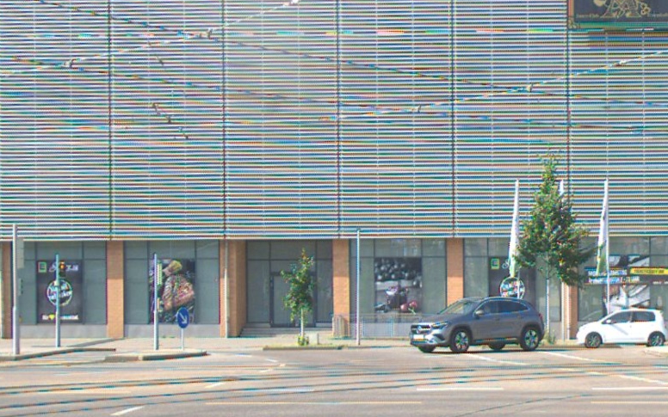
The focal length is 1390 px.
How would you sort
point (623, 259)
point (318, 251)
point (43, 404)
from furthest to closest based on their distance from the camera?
1. point (318, 251)
2. point (623, 259)
3. point (43, 404)

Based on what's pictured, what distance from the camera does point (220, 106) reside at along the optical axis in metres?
66.8

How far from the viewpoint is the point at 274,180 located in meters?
66.2

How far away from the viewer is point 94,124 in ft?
223

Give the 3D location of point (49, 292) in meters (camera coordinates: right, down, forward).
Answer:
(-13.38, 3.87, 68.13)

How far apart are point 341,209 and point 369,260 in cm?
268

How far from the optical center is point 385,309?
65634 mm

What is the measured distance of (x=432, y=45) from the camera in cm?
6540

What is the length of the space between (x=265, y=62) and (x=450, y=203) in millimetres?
10841

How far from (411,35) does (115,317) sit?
61.9 ft

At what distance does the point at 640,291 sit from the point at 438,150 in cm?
1139

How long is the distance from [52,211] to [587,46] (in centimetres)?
2612

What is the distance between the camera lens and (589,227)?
5513 centimetres

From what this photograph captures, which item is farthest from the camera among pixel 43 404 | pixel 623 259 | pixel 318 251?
pixel 318 251

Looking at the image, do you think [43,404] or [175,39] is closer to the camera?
[43,404]

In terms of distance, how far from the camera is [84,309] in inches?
2667

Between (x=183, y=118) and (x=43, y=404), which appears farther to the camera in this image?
(x=183, y=118)

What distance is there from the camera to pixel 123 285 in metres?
67.5

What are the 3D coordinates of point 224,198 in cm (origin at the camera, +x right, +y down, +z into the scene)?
(-508, -42, 6670)

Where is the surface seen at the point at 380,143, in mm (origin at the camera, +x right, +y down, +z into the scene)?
(2175, -2905, 65519)

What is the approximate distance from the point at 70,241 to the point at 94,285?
2.33 metres

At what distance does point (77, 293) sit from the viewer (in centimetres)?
6791
